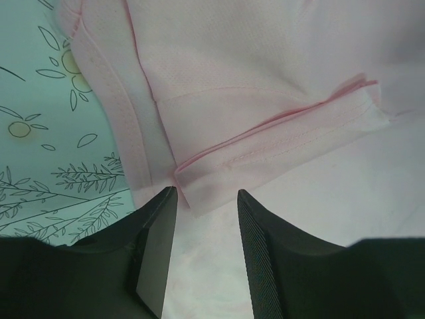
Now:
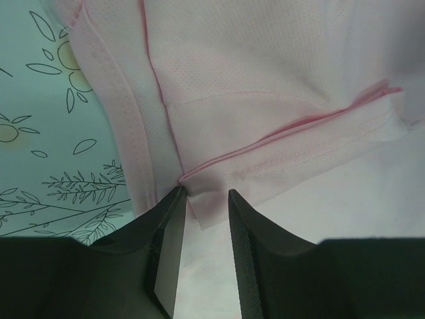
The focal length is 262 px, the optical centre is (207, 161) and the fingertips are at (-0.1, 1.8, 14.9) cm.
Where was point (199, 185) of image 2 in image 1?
[191, 176]
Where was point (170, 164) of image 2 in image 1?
[163, 156]
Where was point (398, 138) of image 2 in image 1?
[377, 128]
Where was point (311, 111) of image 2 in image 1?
[291, 104]
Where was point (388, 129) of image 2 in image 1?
[367, 120]
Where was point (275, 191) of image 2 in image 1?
[263, 179]
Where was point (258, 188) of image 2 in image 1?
[246, 177]
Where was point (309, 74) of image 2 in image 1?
[283, 70]
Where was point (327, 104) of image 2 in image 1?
[305, 97]
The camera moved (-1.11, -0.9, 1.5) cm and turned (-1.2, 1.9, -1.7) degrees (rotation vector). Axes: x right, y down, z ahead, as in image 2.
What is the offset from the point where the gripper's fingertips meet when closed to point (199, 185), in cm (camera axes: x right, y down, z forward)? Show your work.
Same point in image 1: (191, 176)
Lens distortion: small
Without the rotation = (191, 176) rotated by (1.2, -1.9, 1.7) degrees = (182, 170)
Disparity in x = 182 - 199 = -17 px
Pixels from centre = 182 - 207 = -25 px
Depth = (focal length × move right - pixels from centre × move ahead) / disparity = (262 × (-1.11) - (-25) × 1.5) / (-17) = (-290.82 - (-37.5)) / (-17) = -253.32 / (-17) = 14.9 cm
Right of the camera = (x - centre x) × depth / focal length = (199 - 207) × 14.9 / 262 = -0.5 cm
Down from the camera = (y - centre y) × depth / focal length = (185 - 161) × 14.9 / 262 = 1.4 cm
Offset = (right, down, depth) - fingertips = (-0.5, 1.4, 14.9) - (-0.1, 1.8, 14.9) = (-0.4, -0.4, 0.0) cm
Would the fingertips close on that exact spot? yes
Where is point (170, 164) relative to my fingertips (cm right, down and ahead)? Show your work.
Same point in image 1: (163, 156)
Lens distortion: small
Without the rotation = (163, 156) rotated by (1.2, -1.9, 1.7) degrees = (154, 149)
Disparity in x = 154 - 170 = -16 px
Pixels from centre = 154 - 207 = -53 px
Depth = (focal length × move right - pixels from centre × move ahead) / disparity = (262 × (-1.11) - (-53) × 1.5) / (-16) = (-290.82 - (-79.5)) / (-16) = -211.32 / (-16) = 13.2 cm
Right of the camera = (x - centre x) × depth / focal length = (170 - 207) × 13.2 / 262 = -1.9 cm
Down from the camera = (y - centre y) × depth / focal length = (164 - 161) × 13.2 / 262 = 0.2 cm
Offset = (right, down, depth) - fingertips = (-1.9, 0.2, 13.2) - (-0.1, 1.8, 14.9) = (-1.8, -1.6, -1.7) cm
Would the fingertips close on that exact spot? no
